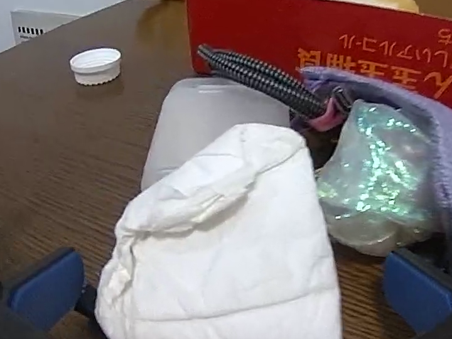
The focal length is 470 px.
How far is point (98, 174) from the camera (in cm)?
24.9
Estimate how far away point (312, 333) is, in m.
0.12
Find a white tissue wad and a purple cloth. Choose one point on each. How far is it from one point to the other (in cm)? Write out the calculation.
White tissue wad: at (229, 254), depth ~ 13.3 cm
Purple cloth: at (435, 122), depth ~ 15.3 cm
Offset in the image plane ~ 8.2 cm
Depth offset = 15.3 - 13.3 = 2.0 cm
Distance = sqrt(offset in the image plane**2 + depth offset**2) = sqrt(8.2**2 + 2.0**2) = 8.4 cm
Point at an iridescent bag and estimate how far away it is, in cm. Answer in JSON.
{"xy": [373, 179], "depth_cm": 16.3}
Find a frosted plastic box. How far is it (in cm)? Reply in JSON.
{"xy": [210, 116], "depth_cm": 21.5}
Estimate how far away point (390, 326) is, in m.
0.16
